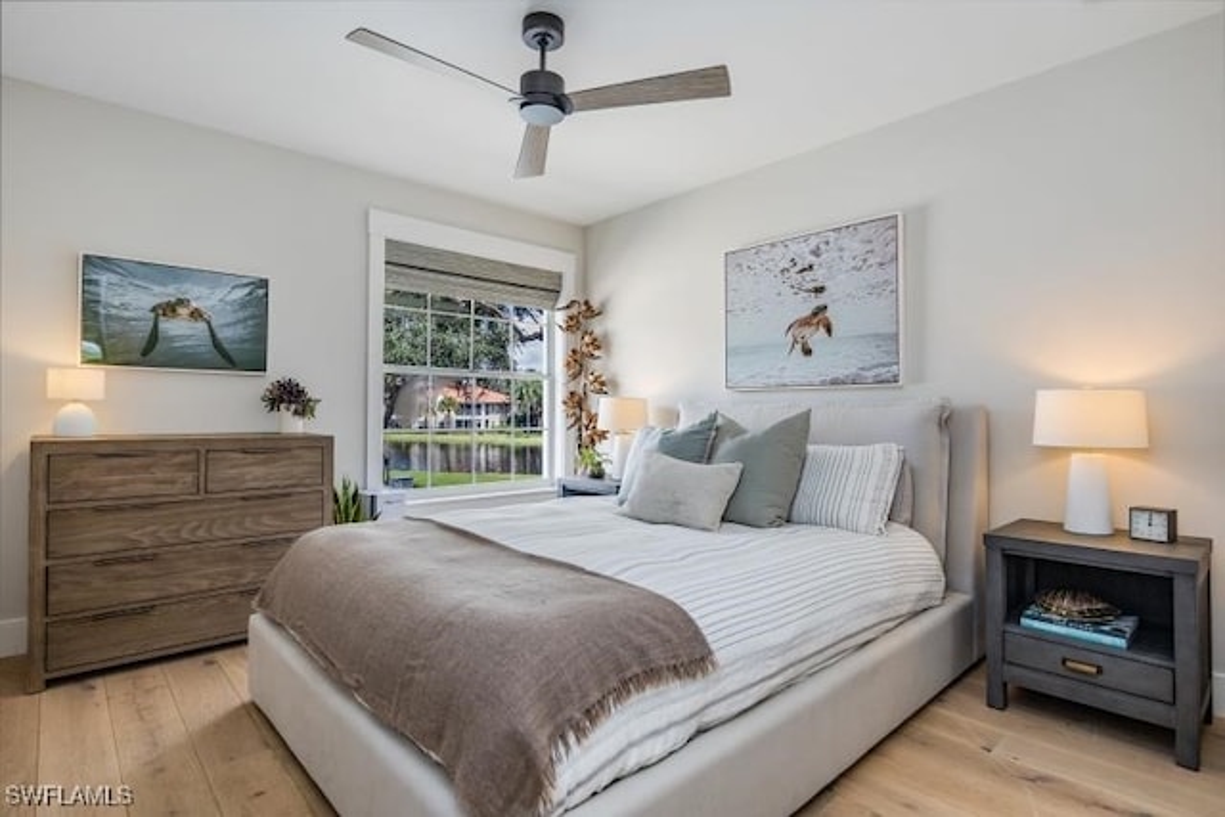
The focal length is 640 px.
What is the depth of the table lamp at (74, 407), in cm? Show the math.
Edges: (76, 366), (76, 437)
True size ≈ 31.1 cm
Size in the image = 437 - 366 = 71 px
Distance = focal length × true size / size in the image = 640 × 31.1 / 71 = 280.3 cm
